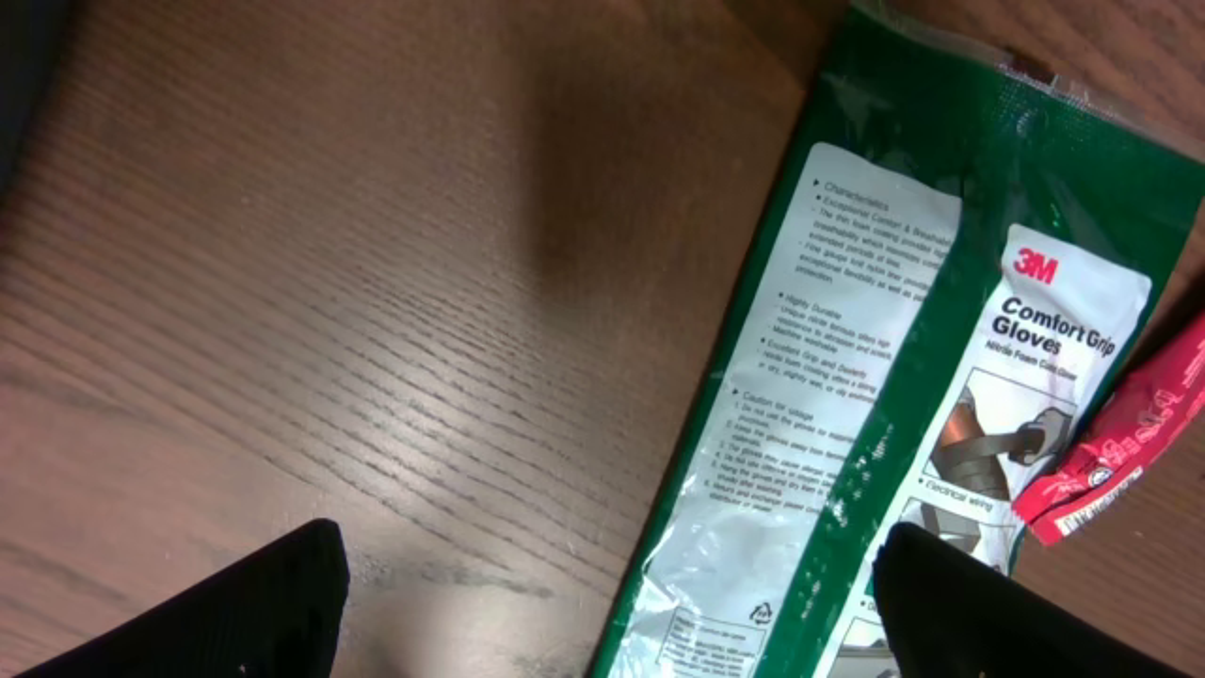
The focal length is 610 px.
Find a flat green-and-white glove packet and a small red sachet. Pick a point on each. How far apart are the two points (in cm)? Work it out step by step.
Flat green-and-white glove packet: pixel (848, 379), depth ≈ 19.5 cm
Small red sachet: pixel (1121, 434), depth ≈ 20.3 cm
Difference in the image plane ≈ 9.8 cm
Depth difference = 20.3 − 19.5 = 0.8 cm
Total distance = √(difference in the image plane² + depth difference²) = √(9.8² + 0.8²) = 9.8 cm
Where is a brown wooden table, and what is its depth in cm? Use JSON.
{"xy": [341, 283], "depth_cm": 19.3}
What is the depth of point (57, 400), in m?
0.196
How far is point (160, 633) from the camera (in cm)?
6.1
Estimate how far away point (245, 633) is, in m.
0.072
